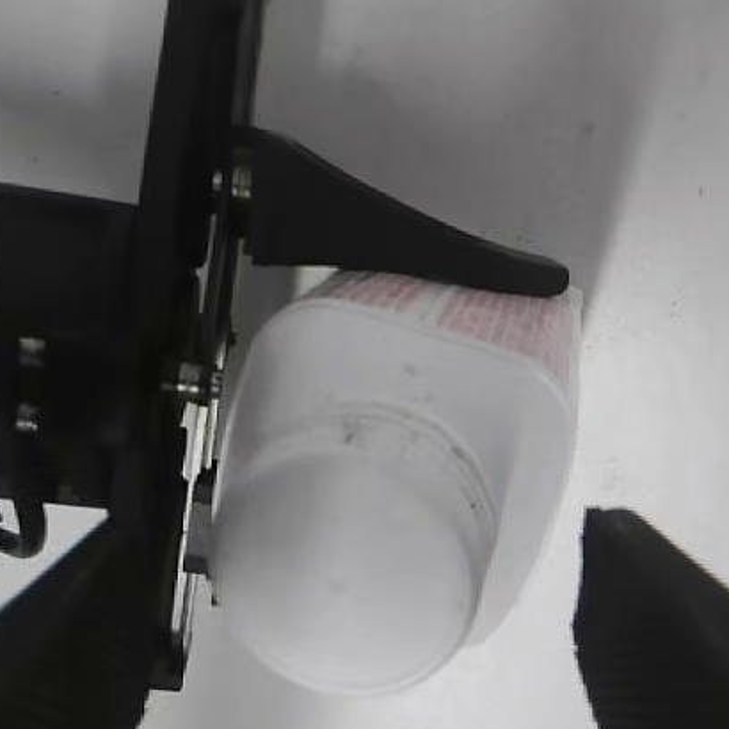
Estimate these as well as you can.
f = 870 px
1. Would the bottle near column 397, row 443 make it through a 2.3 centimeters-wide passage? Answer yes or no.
No
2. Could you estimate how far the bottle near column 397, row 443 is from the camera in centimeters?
11.6 centimeters
